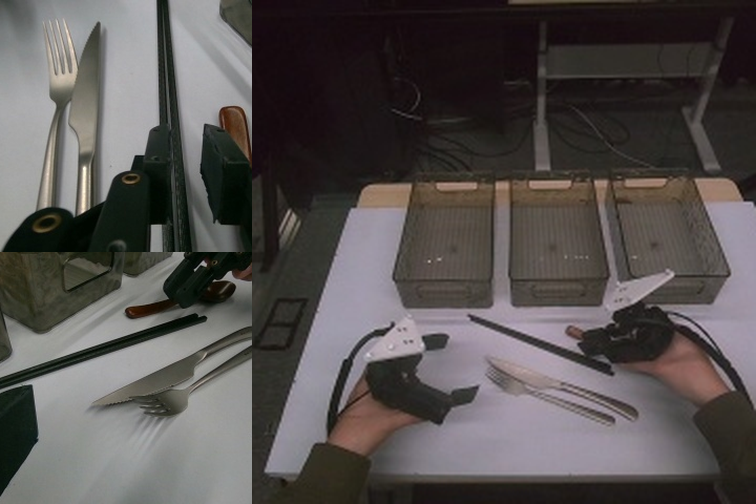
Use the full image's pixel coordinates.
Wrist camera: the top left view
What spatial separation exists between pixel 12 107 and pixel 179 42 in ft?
0.458

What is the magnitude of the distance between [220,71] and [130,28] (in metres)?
0.090

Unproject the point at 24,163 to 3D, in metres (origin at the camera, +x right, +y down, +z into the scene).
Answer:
(-0.066, 0.025, 0.163)

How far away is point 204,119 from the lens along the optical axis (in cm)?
14.3

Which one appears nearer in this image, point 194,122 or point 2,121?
point 194,122

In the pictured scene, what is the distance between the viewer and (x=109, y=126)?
0.523 ft

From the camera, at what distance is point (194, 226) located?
104 millimetres

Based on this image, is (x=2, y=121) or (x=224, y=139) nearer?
(x=224, y=139)

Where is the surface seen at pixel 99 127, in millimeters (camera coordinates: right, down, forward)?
(-17, 1, 161)

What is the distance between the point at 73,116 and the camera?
0.551 ft

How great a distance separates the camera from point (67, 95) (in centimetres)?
17.9

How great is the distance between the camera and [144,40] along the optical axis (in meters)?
0.190

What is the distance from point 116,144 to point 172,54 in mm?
82

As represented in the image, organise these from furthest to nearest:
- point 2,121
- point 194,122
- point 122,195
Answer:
point 2,121 > point 194,122 > point 122,195

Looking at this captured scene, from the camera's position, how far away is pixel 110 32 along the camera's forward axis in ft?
0.669

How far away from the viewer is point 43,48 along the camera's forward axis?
0.706 feet

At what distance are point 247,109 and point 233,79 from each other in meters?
0.026
